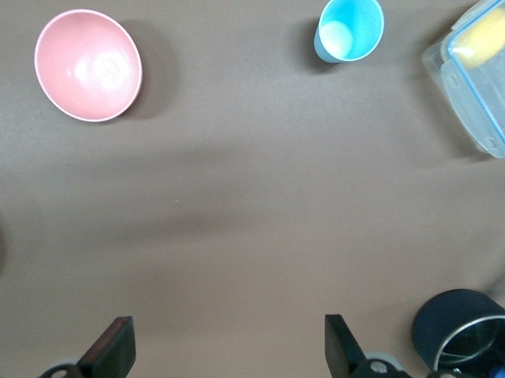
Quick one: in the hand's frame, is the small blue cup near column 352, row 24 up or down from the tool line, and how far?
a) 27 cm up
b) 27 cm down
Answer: a) 27 cm up
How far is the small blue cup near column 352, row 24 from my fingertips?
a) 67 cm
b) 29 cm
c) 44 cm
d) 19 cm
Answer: c) 44 cm
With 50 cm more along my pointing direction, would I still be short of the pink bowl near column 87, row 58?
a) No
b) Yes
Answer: a) No
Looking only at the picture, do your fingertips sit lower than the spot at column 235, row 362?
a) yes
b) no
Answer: b) no
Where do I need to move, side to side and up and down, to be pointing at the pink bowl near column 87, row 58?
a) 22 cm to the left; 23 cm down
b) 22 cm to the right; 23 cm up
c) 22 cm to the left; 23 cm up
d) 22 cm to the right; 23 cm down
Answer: c) 22 cm to the left; 23 cm up
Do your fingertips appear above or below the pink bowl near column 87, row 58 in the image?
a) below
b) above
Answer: a) below
